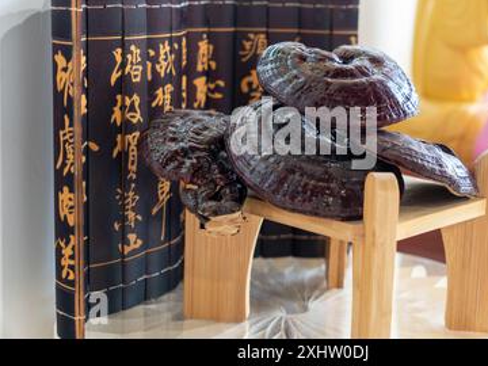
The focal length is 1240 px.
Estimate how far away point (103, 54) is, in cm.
78.2
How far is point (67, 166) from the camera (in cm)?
78.7
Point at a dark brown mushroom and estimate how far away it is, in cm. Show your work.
Location: (410, 157)
Opposite edges: (305, 125), (475, 180)
Apparent size = √((475 − 305)² + (180 − 125)²) = 179 px
Physical size ≈ 10.4 cm
Depth = focal length × physical size / apparent size = 1240 × 10.4 / 179 = 72.0 cm
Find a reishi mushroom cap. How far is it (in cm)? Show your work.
Location: (338, 80)
Opposite edges: (258, 64), (418, 98)
Apparent size = √((418 − 258)² + (98 − 64)²) = 164 px
Physical size ≈ 9.5 cm
Depth = focal length × physical size / apparent size = 1240 × 9.5 / 164 = 71.8 cm
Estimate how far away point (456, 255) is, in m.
0.811
